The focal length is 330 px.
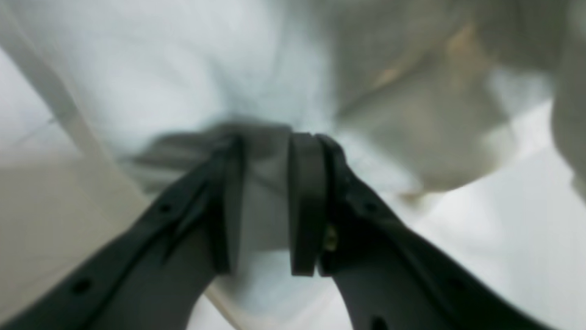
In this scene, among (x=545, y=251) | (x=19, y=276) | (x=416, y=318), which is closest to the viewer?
(x=416, y=318)

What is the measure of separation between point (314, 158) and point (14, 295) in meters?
0.093

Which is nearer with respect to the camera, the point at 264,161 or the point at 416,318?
the point at 416,318

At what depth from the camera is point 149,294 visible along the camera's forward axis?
66 millimetres

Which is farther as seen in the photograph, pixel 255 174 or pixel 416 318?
pixel 255 174

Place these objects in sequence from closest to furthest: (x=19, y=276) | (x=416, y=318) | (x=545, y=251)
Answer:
(x=416, y=318)
(x=19, y=276)
(x=545, y=251)

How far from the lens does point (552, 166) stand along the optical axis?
21.3 cm

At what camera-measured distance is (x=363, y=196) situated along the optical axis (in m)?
0.089

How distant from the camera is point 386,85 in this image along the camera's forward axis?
12.9cm

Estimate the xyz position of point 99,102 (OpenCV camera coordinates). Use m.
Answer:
(-0.057, -0.018, 0.095)

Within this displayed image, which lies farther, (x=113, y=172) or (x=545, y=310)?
(x=545, y=310)

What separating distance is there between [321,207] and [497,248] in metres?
0.160

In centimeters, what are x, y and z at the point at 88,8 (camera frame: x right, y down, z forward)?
(-5.7, -4.4, 9.1)

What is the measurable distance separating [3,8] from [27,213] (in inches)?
2.26

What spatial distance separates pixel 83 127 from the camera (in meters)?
0.096

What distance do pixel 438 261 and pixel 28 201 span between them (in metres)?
0.106

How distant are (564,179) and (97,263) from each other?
0.264 m

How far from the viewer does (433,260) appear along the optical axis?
0.066 meters

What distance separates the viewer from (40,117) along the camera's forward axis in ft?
0.301

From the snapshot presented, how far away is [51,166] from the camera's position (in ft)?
0.303

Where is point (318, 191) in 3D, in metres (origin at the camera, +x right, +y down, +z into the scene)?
(0.006, 0.007, 0.087)

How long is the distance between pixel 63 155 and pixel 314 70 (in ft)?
0.281

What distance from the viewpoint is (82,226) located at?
0.095 metres
